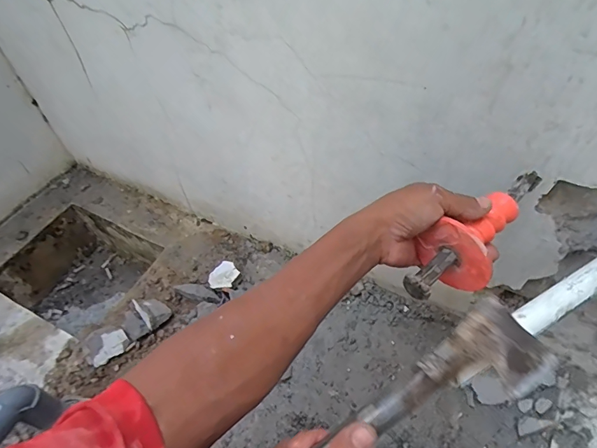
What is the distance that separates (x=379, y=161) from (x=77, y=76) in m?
0.68

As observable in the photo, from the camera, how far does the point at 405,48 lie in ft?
1.30

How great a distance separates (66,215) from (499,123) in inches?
37.20

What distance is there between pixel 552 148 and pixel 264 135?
14.24 inches

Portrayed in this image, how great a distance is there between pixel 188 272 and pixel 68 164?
49.2 cm

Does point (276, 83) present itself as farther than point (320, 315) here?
Yes

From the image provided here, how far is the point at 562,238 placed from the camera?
46.8 centimetres

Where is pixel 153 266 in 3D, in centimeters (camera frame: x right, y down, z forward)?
(-29.5, 8.8, 82.5)

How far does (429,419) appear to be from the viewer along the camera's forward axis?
1.958 ft

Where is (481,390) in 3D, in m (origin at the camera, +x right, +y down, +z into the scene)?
(0.272, 0.247, 0.601)

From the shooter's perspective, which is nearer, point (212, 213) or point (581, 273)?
point (581, 273)

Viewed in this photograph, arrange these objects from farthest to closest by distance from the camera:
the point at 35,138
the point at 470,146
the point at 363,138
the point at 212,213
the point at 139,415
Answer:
the point at 35,138
the point at 212,213
the point at 363,138
the point at 470,146
the point at 139,415

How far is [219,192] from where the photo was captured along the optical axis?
0.80 m

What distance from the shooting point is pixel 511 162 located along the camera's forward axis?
0.43 meters

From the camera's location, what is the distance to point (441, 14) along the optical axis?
356 millimetres

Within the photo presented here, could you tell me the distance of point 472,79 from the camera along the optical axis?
1.257ft

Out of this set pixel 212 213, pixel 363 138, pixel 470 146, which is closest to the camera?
pixel 470 146

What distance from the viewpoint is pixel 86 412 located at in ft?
0.87

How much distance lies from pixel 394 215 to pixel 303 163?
0.27 m

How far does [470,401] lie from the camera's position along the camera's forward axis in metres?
0.60

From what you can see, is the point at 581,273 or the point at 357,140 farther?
the point at 357,140

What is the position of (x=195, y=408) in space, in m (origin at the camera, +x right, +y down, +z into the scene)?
(-0.071, 0.128, 0.281)

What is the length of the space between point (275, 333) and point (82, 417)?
138mm
